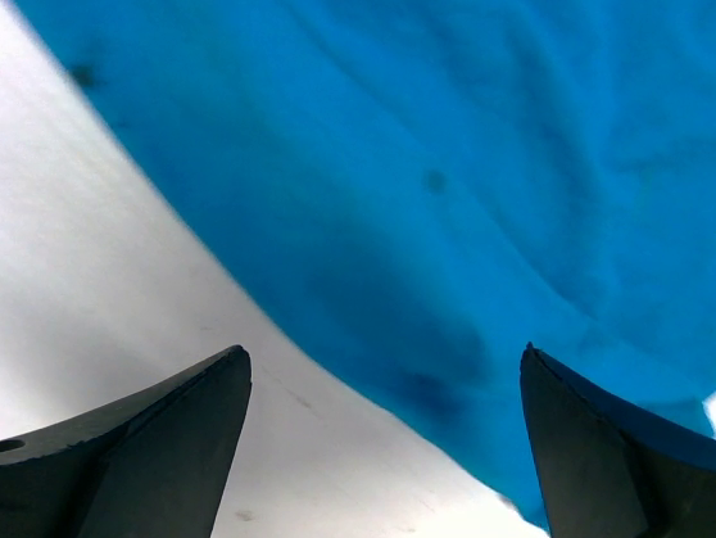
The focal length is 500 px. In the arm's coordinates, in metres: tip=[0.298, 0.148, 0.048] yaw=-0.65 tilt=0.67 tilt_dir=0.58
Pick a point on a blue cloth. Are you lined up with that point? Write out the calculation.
Blue cloth: at (444, 179)
Going straight down, the gripper lands at: (367, 329)
Offset right in the picture ≈ 0.027 m
Offset up in the picture ≈ 0.052 m
Picture right, in the arm's axes = (cos(yaw), sin(yaw)) = (cos(-0.65), sin(-0.65)) = (0.796, -0.605)
Picture up, in the arm's axes = (-sin(yaw), cos(yaw)) = (0.605, 0.796)
Move = offset right × picture right + offset up × picture up = 0.027 × (0.796, -0.605) + 0.052 × (0.605, 0.796) = (0.053, 0.025) m
New position = tip + move = (0.298, 0.148) + (0.053, 0.025) = (0.351, 0.173) m
Length of the move = √(0.053² + 0.025²) = 0.059 m
Lined up (within 0.02 m)? 0.059 ≥ 0.02, so no
